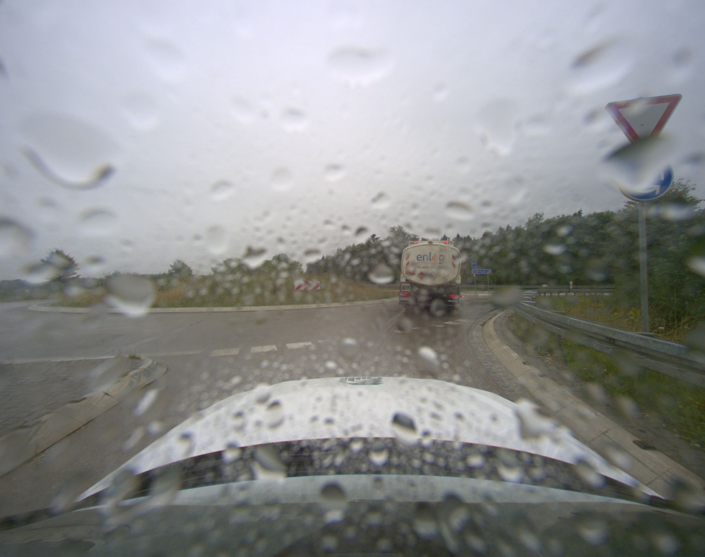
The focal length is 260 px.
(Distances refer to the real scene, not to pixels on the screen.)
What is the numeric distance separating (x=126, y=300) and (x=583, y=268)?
181ft

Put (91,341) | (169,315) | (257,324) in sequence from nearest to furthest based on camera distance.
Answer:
(91,341) → (169,315) → (257,324)

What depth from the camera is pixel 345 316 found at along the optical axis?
15595 millimetres

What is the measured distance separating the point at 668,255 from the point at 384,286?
915 cm

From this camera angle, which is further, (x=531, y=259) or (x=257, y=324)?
(x=531, y=259)

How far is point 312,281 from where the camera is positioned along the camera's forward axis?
15.7m

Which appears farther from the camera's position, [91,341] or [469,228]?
[469,228]

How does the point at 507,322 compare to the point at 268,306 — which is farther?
the point at 268,306

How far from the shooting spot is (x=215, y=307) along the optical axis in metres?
11.9

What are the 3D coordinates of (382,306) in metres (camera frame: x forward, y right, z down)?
(11.11, 1.04, 1.21)

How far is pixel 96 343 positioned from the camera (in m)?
6.12

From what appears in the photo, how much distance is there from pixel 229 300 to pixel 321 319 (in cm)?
508

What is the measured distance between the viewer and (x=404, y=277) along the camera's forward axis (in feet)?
36.5

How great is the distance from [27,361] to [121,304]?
1163 centimetres

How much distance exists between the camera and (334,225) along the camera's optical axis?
15.6 m

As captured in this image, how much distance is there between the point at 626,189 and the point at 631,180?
0.13 metres

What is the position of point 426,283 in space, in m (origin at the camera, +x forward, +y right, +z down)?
(10.80, 2.84, 0.27)

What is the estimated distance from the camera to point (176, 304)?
13251 millimetres

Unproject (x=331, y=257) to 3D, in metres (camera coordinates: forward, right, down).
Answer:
(15.77, -1.57, -1.15)

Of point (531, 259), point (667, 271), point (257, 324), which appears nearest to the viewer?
point (667, 271)

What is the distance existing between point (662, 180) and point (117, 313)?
1614 centimetres

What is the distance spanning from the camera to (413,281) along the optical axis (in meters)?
11.0

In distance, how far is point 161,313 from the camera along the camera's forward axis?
36.5 feet
